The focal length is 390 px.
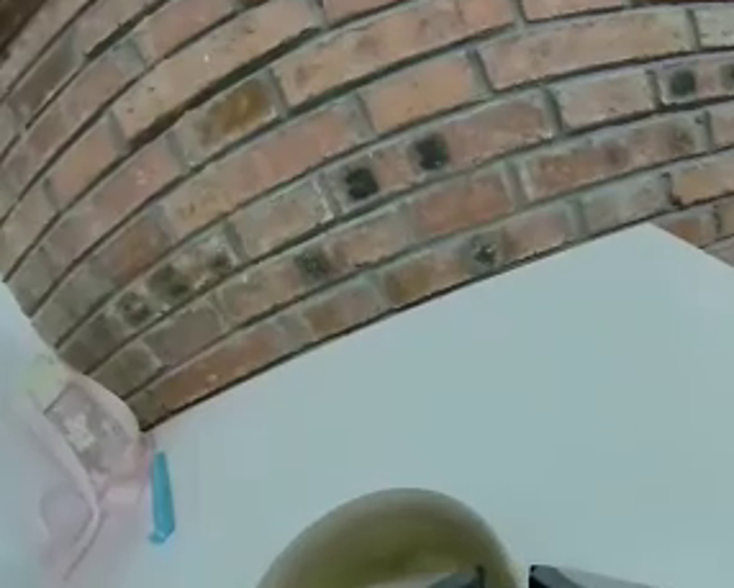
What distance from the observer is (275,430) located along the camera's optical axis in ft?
1.222

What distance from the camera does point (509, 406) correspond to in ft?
0.799

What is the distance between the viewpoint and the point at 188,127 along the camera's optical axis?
42.0cm

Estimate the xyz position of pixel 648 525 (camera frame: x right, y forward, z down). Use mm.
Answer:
(125, 125, 106)

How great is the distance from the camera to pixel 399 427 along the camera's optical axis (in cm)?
28.3

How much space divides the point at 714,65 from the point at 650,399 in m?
0.414

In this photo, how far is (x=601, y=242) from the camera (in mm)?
389

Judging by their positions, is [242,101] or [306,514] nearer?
[306,514]

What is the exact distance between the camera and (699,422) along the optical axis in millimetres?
151

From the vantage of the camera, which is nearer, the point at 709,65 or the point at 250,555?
the point at 250,555

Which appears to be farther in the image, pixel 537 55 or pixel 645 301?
pixel 537 55

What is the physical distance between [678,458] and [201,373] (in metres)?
0.548

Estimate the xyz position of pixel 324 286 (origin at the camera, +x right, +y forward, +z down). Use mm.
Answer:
(-48, 469, -9)

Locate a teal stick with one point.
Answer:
[160,494]

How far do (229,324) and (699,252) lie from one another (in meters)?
0.531

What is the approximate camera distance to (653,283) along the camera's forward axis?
0.280 meters

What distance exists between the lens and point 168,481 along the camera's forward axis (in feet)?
1.308

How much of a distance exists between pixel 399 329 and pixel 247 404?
19.6cm
